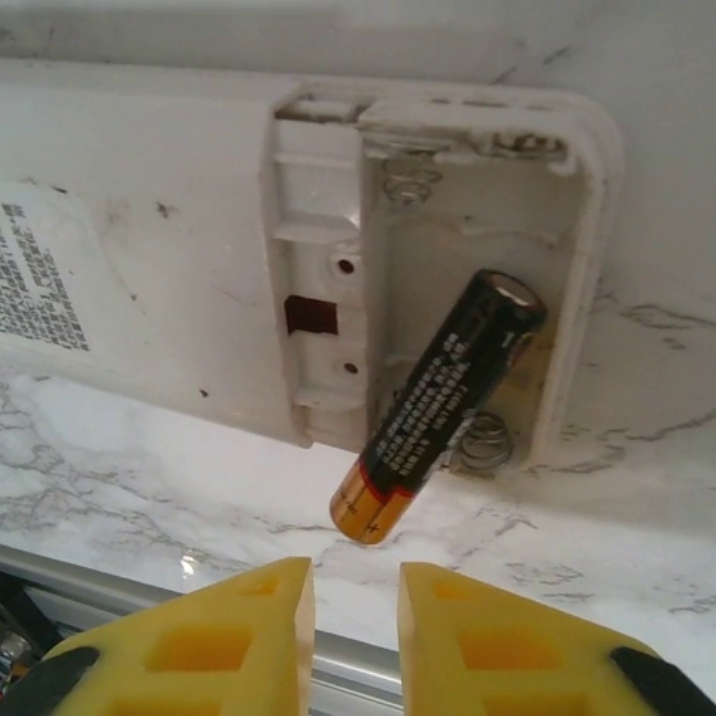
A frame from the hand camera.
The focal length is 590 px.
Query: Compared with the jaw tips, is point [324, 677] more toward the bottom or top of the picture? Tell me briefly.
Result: Point [324, 677] is nearer the bottom of the picture than the jaw tips.
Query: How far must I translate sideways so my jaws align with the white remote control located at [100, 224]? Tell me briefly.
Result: Roughly 3.4 cm left.
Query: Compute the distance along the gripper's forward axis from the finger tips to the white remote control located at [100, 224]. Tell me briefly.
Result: Close to 0.6 cm.
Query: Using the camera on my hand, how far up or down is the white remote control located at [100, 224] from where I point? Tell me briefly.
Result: Should be 5.6 cm up.
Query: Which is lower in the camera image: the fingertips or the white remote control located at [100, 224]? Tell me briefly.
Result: The fingertips are lower in the camera image.
